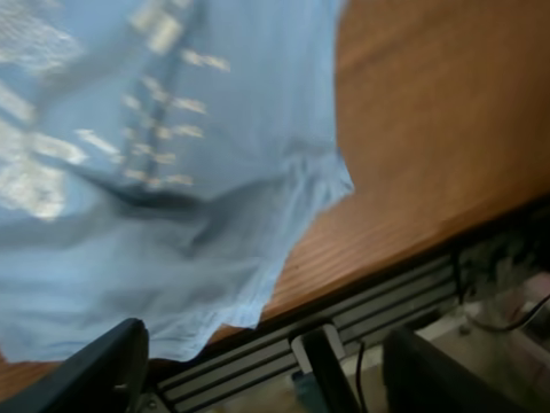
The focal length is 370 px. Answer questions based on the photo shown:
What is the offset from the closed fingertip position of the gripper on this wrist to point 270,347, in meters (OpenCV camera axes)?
(-0.001, 0.100, 0.260)

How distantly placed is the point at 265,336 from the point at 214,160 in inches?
6.78

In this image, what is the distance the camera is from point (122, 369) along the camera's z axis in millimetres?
79

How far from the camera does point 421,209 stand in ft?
1.15

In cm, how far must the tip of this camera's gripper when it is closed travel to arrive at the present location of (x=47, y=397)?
5.1

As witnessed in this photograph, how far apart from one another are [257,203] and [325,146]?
74 millimetres

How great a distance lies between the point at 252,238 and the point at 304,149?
0.287ft

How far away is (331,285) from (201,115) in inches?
7.91

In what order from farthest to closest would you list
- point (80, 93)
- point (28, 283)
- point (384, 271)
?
point (384, 271) > point (28, 283) > point (80, 93)

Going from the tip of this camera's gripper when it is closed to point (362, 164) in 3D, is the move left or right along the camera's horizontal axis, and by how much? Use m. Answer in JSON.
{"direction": "right", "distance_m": 0.077}

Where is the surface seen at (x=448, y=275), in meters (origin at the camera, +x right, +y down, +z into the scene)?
(0.170, 0.068, 0.368)

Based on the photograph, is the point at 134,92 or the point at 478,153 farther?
the point at 478,153

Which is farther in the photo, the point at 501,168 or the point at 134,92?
the point at 501,168

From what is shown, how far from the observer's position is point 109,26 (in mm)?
240

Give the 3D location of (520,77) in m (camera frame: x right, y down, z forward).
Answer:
(0.209, -0.110, 0.319)

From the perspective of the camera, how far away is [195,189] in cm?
29.6

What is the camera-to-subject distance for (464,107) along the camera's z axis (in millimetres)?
318

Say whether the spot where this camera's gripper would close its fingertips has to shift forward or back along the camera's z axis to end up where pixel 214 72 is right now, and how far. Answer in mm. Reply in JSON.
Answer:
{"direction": "forward", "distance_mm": 170}

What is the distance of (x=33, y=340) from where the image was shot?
31.7 cm

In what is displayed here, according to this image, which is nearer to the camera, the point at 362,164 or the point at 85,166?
the point at 85,166

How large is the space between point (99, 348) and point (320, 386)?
0.916 ft

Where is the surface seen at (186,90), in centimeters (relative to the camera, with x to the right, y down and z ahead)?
(-6.4, -8.3, 26.6)

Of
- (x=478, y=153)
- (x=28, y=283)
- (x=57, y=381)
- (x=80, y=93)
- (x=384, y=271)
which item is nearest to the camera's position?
(x=57, y=381)

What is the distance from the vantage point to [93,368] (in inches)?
2.62

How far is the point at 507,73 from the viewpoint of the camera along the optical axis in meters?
0.31

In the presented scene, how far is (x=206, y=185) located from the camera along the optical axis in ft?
0.97

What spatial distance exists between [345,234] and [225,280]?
4.61 inches
